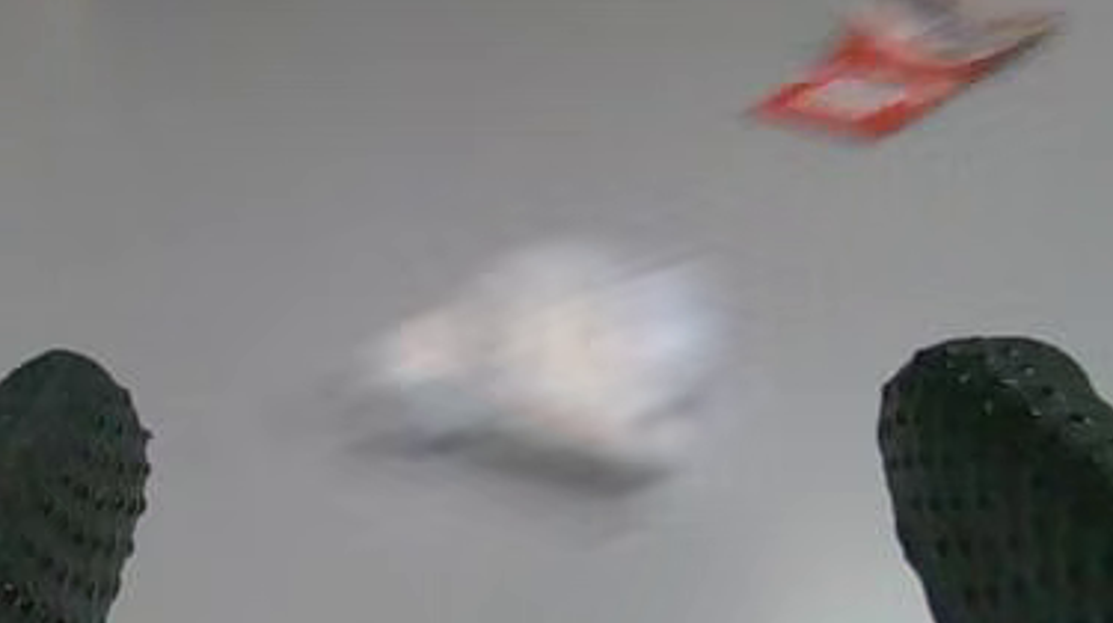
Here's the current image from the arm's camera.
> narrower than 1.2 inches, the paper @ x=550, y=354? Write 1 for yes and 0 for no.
0
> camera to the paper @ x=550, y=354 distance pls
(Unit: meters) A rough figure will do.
From the viewpoint of this photo, the paper @ x=550, y=354 is 0.24 meters away.
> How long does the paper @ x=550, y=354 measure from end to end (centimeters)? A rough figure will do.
From one end to the other, the paper @ x=550, y=354 is roughly 7 centimeters.
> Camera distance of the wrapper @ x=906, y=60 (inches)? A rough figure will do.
The range from the camera to the wrapper @ x=906, y=60 is 17 inches.
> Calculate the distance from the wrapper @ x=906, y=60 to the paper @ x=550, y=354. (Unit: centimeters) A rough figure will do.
Going straight from the wrapper @ x=906, y=60 to the paper @ x=550, y=354 covers 27 centimeters.
